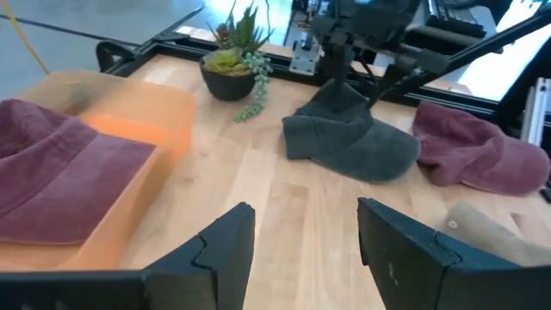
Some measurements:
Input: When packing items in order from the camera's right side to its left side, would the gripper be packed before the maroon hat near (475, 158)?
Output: no
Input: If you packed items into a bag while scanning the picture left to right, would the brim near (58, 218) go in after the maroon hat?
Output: no
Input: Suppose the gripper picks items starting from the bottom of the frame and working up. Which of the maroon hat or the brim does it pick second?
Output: the maroon hat
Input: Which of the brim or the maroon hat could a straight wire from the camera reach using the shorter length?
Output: the brim
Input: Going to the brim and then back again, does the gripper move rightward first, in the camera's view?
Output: no
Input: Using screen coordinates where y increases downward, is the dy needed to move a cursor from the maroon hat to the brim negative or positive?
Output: positive
